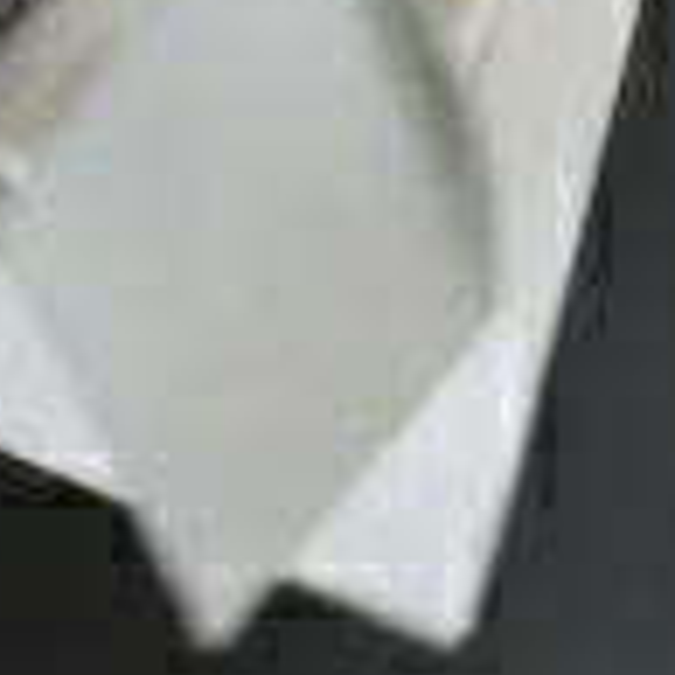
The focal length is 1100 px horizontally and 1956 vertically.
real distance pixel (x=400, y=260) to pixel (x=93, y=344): 3 centimeters
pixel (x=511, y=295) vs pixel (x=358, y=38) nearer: Pixel (x=358, y=38)
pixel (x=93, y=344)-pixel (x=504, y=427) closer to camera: Pixel (x=93, y=344)
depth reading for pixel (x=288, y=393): 11 centimeters
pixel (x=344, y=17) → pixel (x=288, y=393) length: 2 centimeters
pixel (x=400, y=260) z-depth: 10 centimeters
